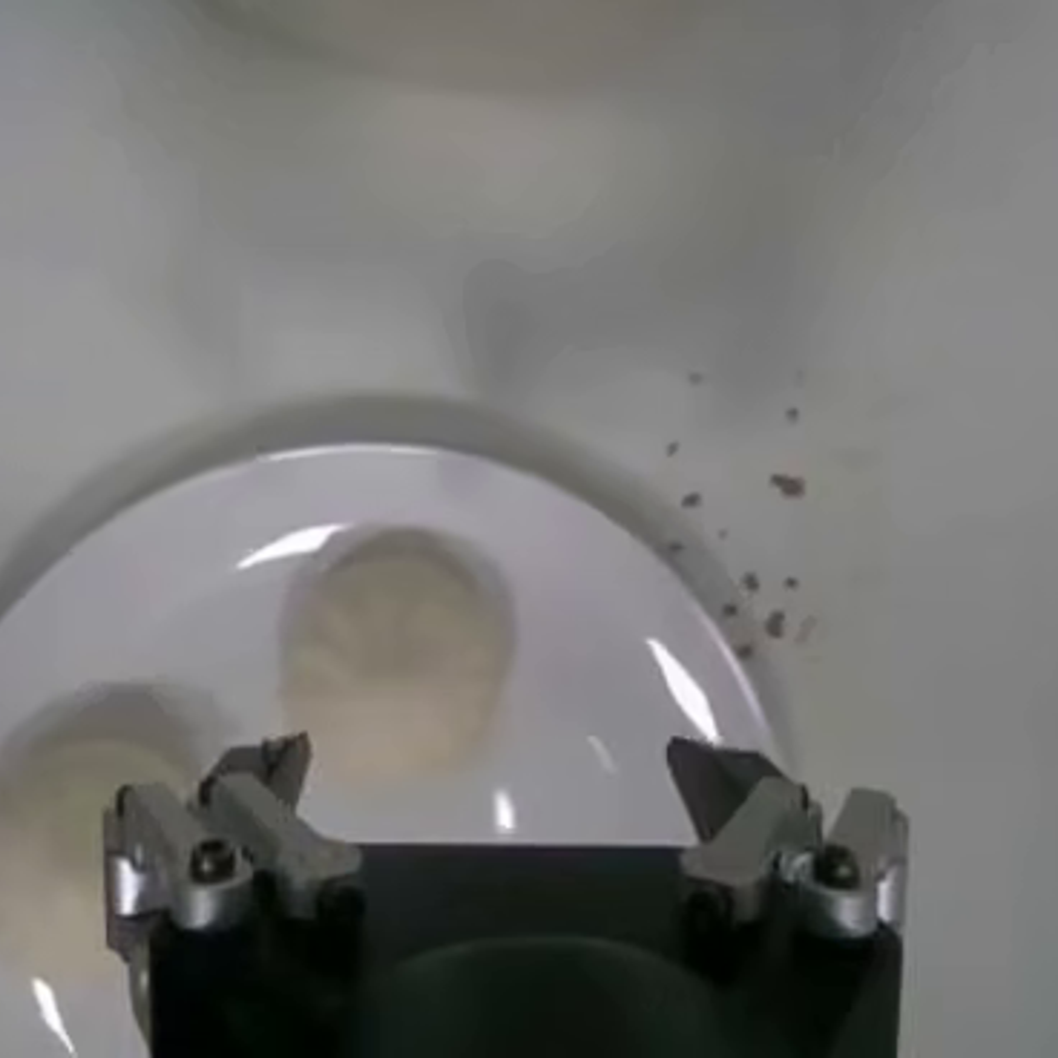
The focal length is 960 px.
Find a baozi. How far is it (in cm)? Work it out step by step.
Location: (395, 648)
Endpoints: (396, 530), (396, 780)
Span in pixels = 780 - 530 = 250 px
Actual span ≈ 9.2 cm
Depth = focal length × actual span / span in pixels = 960 × 9.2 / 250 = 35.3 cm
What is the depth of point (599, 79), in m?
0.382
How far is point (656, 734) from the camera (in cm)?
36.2
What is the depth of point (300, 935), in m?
0.142
